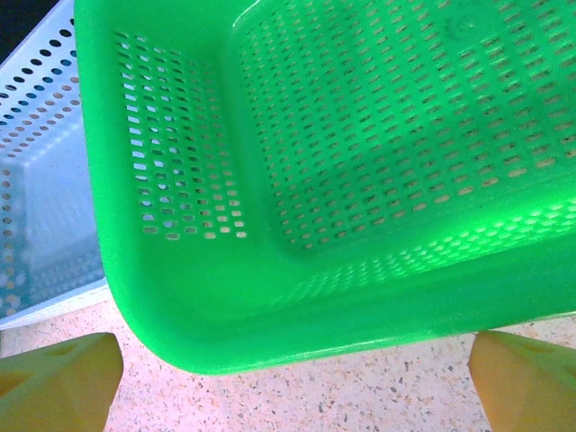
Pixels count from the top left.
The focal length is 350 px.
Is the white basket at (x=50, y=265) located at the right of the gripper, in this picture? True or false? false
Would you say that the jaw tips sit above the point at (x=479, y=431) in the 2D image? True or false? true
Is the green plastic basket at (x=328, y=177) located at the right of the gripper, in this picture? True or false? true
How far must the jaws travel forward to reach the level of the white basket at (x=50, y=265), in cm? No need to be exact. 25
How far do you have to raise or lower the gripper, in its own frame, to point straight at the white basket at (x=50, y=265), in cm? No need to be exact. 14 down
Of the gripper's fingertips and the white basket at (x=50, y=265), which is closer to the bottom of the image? the gripper's fingertips
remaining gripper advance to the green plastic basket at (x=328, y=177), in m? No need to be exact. 0.14
